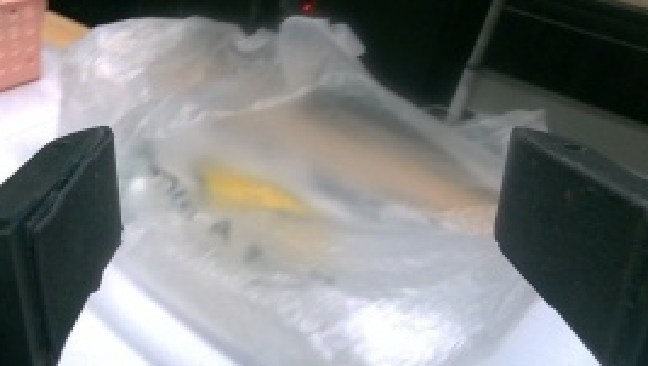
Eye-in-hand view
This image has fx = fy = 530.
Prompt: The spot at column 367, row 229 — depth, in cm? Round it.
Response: About 30 cm.

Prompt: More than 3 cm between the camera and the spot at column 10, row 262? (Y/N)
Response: Y

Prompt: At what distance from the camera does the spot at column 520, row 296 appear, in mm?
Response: 281 mm.

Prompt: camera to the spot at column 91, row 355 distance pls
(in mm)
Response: The camera is 256 mm from the spot at column 91, row 355.

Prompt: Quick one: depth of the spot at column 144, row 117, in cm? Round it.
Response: It's roughly 31 cm from the lens.

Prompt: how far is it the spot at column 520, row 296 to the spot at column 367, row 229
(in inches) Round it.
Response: It's about 3 in.

